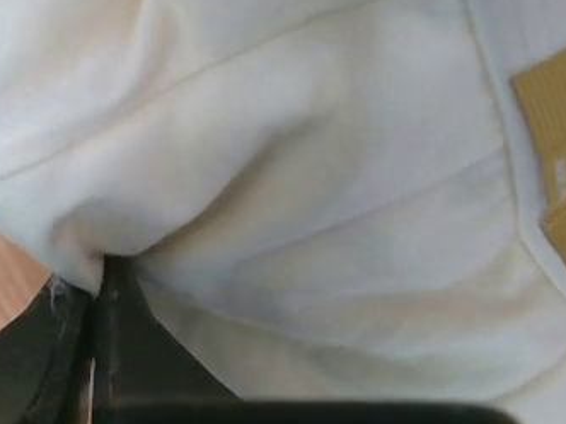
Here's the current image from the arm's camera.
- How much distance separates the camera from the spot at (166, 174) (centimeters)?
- The camera is 12.4 centimeters from the spot at (166, 174).
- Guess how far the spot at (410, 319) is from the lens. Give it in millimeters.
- Roughly 152 millimeters from the viewpoint.
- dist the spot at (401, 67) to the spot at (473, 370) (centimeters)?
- approx 6.4 centimeters
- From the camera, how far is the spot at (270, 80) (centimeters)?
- The depth is 12.7 centimeters.
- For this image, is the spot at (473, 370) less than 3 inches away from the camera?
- no
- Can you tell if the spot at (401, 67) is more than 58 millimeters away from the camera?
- yes
